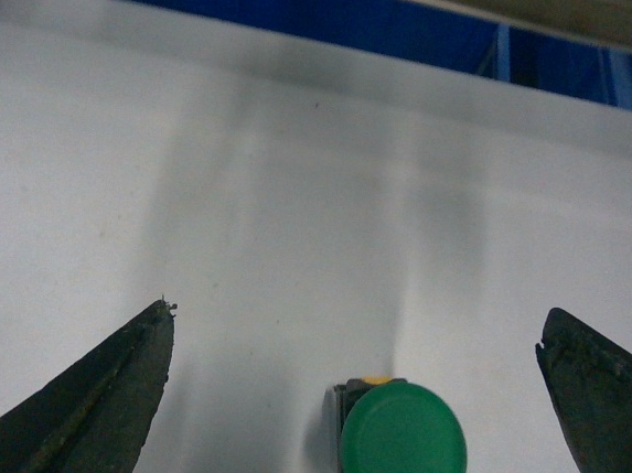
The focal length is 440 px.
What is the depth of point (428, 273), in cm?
23.7
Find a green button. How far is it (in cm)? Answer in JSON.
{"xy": [402, 429], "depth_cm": 11.5}
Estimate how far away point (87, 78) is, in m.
0.265
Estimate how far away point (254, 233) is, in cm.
23.6
